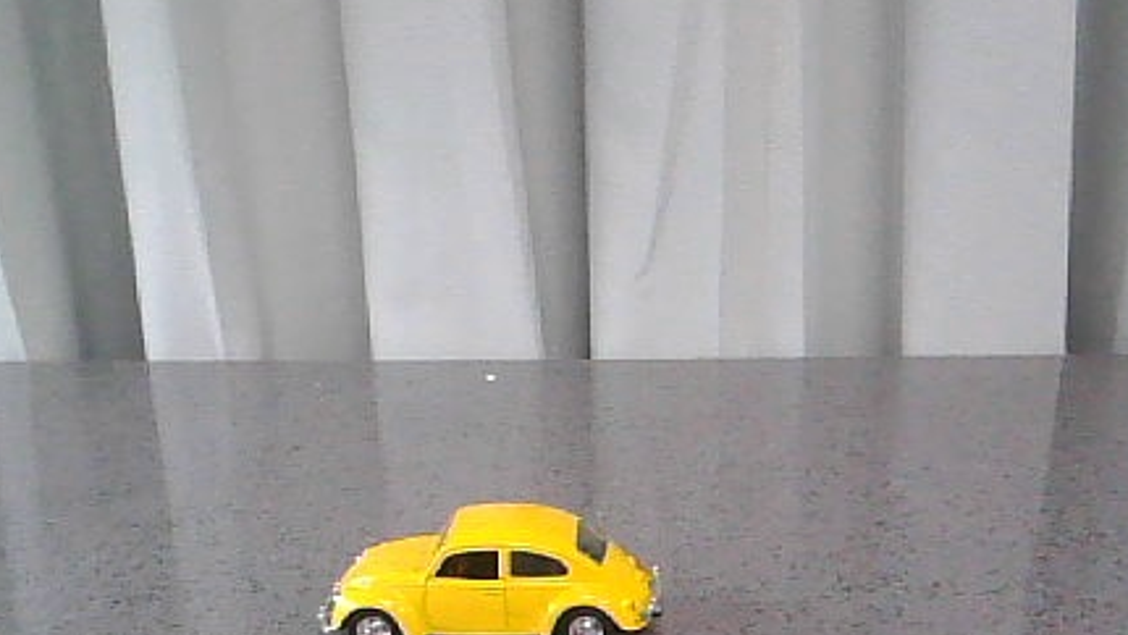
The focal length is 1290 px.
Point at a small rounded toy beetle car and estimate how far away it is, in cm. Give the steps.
Pixel: (518, 570)
Edge pixels: (339, 580), (656, 577)
Span in the image = √((656 - 339)² + (580 - 577)²) = 317 px
Physical span ≈ 10.6 cm
Distance from the camera = focal length · physical span / span in the image = 1290 · 10.6 / 317 = 43.1 cm
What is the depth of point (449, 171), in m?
0.726
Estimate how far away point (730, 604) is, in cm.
45.9
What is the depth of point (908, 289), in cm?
74.7
